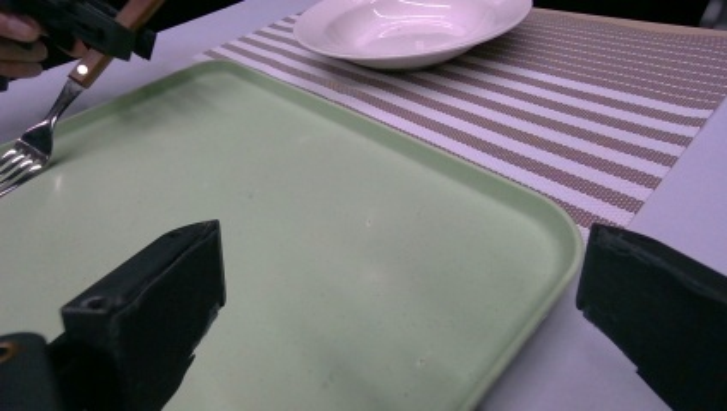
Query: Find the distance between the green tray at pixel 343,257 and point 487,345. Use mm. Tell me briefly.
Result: I get 76 mm.
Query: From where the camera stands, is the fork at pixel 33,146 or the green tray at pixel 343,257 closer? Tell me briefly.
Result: The green tray, I think.
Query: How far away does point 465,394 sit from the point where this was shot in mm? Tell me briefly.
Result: Around 130 mm.
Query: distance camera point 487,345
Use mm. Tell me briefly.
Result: It's about 143 mm away.
